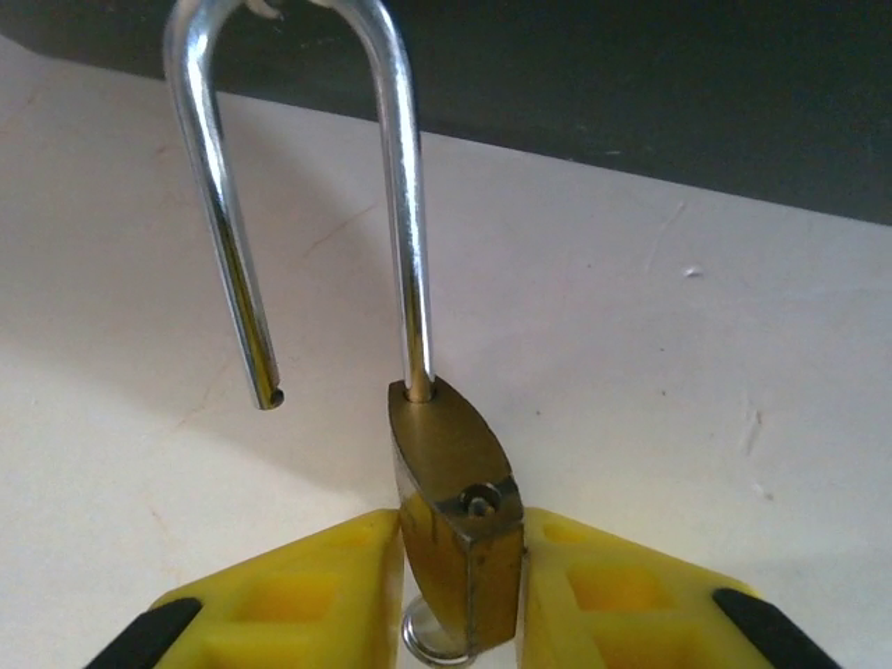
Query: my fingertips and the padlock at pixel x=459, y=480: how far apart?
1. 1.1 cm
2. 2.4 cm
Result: 2.
